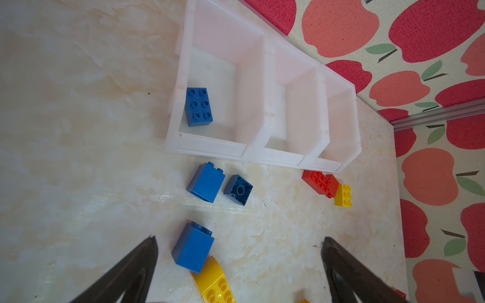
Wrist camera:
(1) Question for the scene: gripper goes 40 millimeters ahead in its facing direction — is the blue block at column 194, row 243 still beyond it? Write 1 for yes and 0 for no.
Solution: 1
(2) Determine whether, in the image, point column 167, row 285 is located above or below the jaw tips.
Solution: below
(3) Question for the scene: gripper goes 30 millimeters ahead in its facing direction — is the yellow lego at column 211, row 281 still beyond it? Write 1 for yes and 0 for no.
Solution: 1
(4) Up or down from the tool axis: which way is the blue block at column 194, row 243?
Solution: down
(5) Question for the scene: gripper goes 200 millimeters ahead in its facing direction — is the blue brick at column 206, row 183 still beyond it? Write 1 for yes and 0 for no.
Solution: 0
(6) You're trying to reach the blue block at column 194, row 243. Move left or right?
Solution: left
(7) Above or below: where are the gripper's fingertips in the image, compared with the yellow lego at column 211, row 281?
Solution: above
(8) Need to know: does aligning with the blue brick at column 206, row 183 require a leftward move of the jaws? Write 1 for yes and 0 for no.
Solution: 1
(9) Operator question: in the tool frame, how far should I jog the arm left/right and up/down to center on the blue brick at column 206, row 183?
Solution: left by 4.2 centimeters, then down by 4.6 centimeters
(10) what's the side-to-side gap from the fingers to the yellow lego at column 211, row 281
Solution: left by 3.2 centimeters
